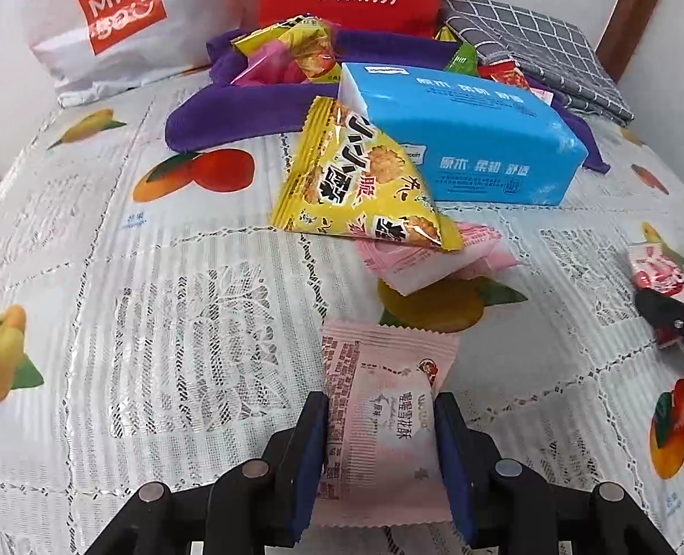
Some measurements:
Prompt: What's the as-the-crow-flies distance from the pale pink snack packet near (386, 407) to the blue tissue pack near (467, 144)? (Unit: mm)
Response: 147 millimeters

Prompt: Let me know the depth of the blue tissue pack near (467, 144). (Unit: mm)
Response: 176 millimeters

Prompt: Is the yellow triangular snack bag near (356, 184) farther from the camera than the pale pink snack packet near (386, 407)? (yes/no)
Response: Yes

Prompt: The point at (169, 254) is how far from the camera? (Unit: mm)
Response: 165 millimeters

Prompt: how far away is the point at (431, 539) from the camera in this shot
(Unit: mm)
Response: 95 millimeters

Prompt: From where this photo was taken, how far away is the point at (345, 435)? (Unit: mm)
Response: 95 millimeters

Prompt: What distance separates the point at (189, 301) from the camera? (Unit: mm)
Response: 149 millimeters

